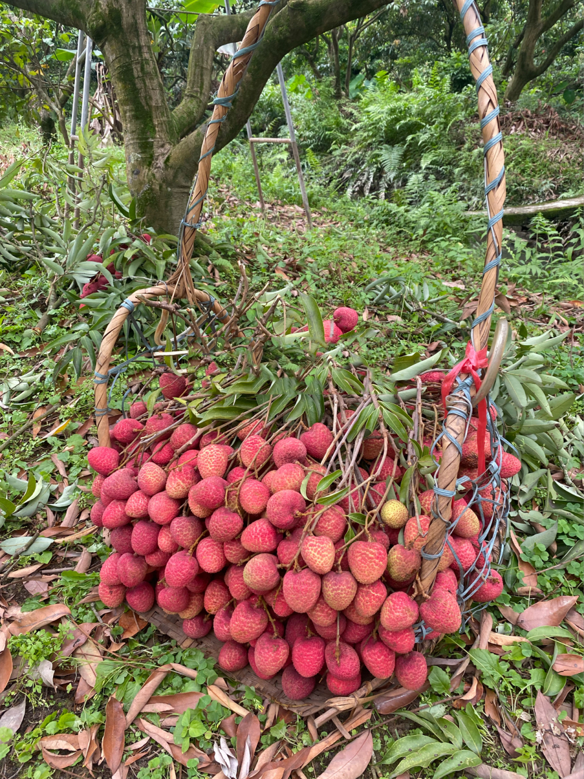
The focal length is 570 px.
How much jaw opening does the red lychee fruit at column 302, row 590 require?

Something like 3.4 centimeters.

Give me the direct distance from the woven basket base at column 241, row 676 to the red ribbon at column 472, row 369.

Roughly 35.9 centimeters.

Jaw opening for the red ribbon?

About 3.1 centimeters, judging by the image.

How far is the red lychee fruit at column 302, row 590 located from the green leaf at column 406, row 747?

About 18.0 centimeters.

